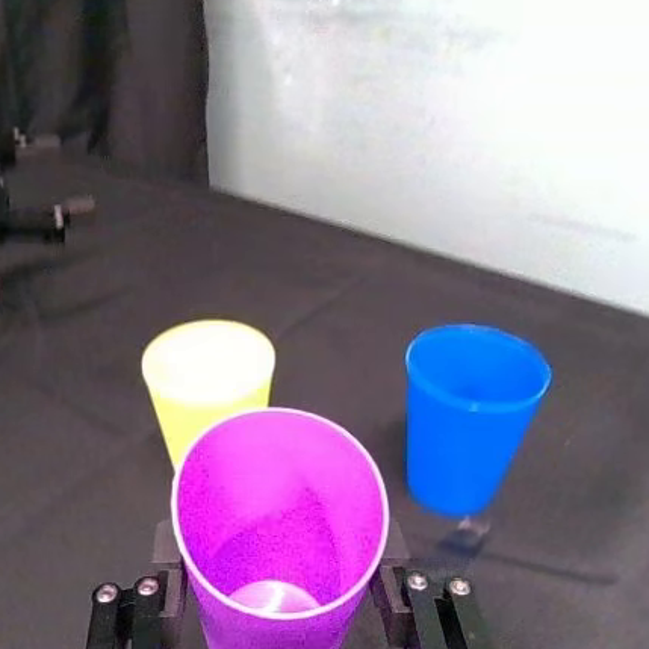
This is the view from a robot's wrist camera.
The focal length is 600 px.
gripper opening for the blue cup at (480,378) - 2 inches
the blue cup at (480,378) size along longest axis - 4 inches
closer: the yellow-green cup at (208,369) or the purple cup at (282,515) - The purple cup
